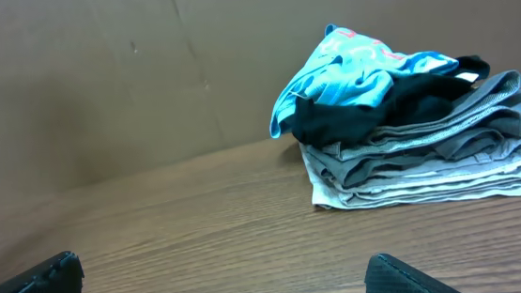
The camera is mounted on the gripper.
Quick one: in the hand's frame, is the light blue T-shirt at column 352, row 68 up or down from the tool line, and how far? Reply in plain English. Move 0.018 m up.
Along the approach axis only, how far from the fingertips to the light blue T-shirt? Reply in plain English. Around 0.302 m forward.
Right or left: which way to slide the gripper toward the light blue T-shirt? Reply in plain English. Right, as far as I can tell.
